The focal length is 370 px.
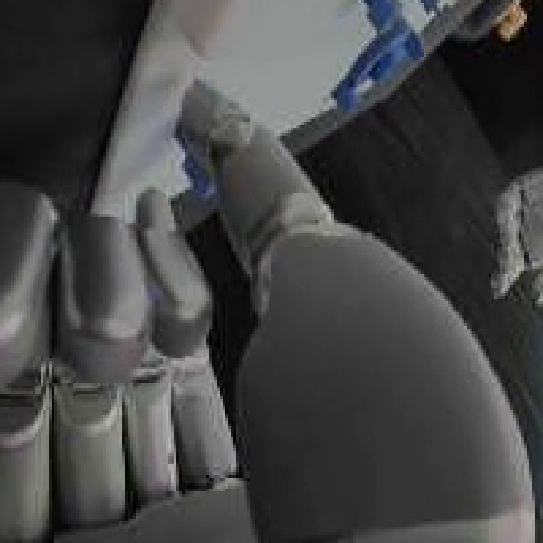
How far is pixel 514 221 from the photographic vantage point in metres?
0.36

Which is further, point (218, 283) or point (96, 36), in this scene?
point (218, 283)

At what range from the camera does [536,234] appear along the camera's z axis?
1.151 ft

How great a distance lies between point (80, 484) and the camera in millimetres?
81

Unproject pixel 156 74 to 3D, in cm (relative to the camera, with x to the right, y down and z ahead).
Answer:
(-3.3, -4.6, 9.8)

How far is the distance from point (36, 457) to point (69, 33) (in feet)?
0.27

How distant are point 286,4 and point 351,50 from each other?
0.394 ft

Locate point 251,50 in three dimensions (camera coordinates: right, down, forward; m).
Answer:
(-0.005, -0.052, 0.100)

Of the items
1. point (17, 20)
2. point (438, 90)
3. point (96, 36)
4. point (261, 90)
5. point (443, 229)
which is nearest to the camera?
point (17, 20)

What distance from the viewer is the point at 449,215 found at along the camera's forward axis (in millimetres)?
1560

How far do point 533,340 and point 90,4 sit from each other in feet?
7.03

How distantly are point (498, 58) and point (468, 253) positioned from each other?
1536 mm

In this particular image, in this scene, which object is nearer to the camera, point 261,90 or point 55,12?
point 55,12

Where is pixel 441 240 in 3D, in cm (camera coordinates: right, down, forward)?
(69.7, -10.2, 142.0)

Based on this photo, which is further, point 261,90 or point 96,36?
point 261,90

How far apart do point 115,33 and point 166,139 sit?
5.9cm

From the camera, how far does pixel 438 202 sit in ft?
5.07

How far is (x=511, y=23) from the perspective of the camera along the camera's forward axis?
1481 millimetres

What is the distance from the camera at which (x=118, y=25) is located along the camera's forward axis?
0.265 ft

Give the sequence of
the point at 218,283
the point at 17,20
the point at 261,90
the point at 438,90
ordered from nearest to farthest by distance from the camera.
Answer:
the point at 17,20
the point at 261,90
the point at 218,283
the point at 438,90

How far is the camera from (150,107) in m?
0.11

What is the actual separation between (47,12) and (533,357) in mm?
2076

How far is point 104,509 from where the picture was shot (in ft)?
0.27
